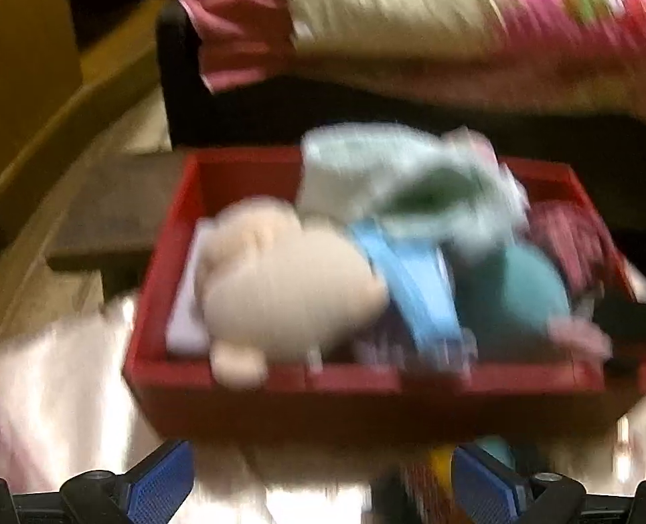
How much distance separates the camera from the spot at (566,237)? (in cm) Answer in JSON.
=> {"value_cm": 28}
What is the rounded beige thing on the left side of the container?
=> It looks like a soft plush toy.
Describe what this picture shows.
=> A blurry view of a red box filled with soft toys and cloth items, with two dark gripper fingers with blue pads at the bottom edge.
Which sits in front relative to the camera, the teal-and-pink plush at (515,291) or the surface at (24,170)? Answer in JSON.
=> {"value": "teal-and-pink plush at (515,291)"}
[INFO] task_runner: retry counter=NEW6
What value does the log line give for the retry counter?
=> NEW6
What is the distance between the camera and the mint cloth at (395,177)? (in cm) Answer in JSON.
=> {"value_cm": 25}
